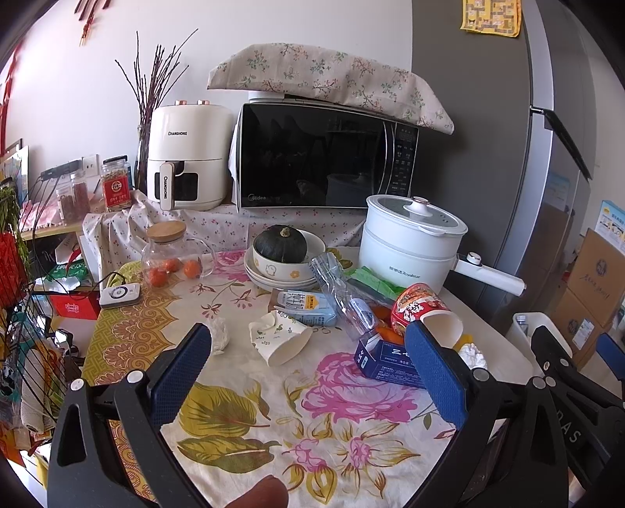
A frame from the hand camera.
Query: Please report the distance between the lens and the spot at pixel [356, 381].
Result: It's about 12.4 inches away.
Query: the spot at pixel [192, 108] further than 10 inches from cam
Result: Yes
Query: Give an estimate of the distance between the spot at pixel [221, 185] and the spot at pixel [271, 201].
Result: Somewhere around 7.0 inches.
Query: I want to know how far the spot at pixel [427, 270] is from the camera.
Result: Its depth is about 17.2 inches.
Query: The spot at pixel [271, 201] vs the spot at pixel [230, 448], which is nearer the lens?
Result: Pretty sure it's the spot at pixel [230, 448].
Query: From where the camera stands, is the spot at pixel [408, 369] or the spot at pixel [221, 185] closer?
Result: I'd say the spot at pixel [408, 369].
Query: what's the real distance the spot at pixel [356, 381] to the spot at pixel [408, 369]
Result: 3.2 inches
